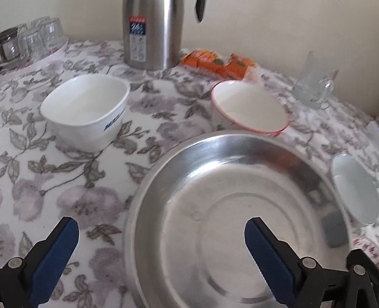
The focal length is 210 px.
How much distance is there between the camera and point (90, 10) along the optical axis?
448mm

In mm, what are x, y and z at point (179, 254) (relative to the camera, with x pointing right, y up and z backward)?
(-6, -86, -164)

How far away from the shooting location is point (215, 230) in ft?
0.609

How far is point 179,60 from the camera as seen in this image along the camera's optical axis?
17.05 inches

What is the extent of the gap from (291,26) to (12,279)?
2.136 ft

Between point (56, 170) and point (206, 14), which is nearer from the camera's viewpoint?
point (56, 170)

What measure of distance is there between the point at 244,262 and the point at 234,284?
0.074 ft

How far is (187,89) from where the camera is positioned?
1.163 feet

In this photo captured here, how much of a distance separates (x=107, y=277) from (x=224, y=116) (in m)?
0.218

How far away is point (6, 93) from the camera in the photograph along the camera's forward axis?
0.313m

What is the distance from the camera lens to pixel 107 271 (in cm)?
16.6

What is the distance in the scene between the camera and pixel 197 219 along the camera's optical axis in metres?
0.188

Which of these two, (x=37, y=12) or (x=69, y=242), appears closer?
(x=69, y=242)

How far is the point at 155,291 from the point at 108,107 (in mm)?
267

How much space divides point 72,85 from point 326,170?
0.426m

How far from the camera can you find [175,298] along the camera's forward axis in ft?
0.456

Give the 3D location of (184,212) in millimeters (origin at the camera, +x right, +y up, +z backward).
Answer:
(-4, -55, -190)

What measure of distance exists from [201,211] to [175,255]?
49mm

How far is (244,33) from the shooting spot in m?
0.480

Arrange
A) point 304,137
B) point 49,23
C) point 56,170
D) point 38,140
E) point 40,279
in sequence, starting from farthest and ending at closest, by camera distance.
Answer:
point 49,23
point 304,137
point 38,140
point 56,170
point 40,279

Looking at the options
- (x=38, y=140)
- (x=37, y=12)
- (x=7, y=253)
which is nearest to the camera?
(x=7, y=253)

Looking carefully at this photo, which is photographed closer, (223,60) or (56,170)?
(56,170)

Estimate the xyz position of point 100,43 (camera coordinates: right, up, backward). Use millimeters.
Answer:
(-242, 320, -491)
